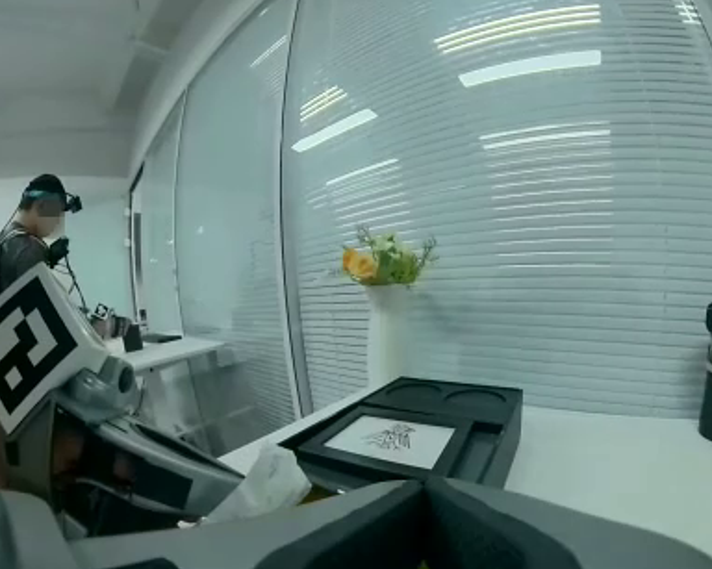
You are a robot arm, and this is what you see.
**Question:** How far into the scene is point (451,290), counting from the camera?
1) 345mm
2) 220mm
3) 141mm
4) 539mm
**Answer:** 4)

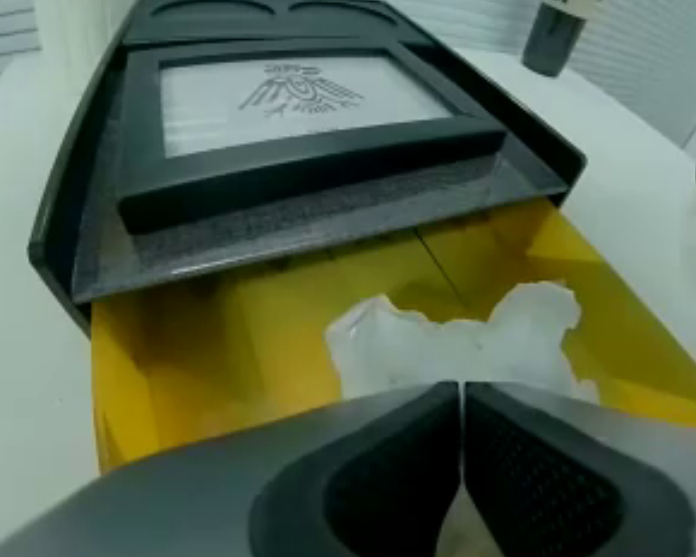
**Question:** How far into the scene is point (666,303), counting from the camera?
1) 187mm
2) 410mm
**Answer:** 1)

